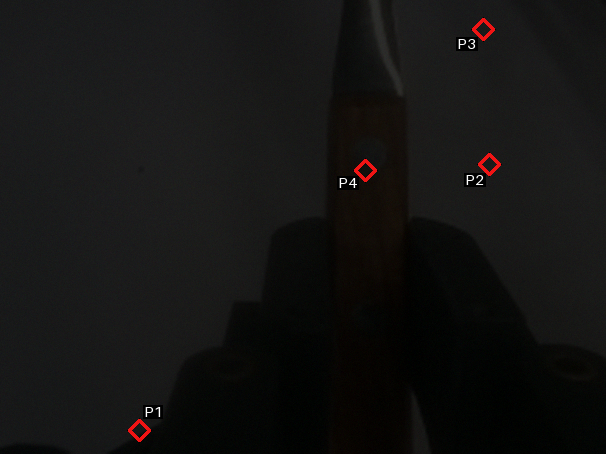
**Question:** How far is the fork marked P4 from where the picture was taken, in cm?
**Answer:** 8.4 cm

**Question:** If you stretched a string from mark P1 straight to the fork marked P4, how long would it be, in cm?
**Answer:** 10.8 cm

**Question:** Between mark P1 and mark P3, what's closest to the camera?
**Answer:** Mark P1

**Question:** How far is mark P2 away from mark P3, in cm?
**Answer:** 4.5 cm

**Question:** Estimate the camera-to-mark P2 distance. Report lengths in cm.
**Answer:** 17.5 cm

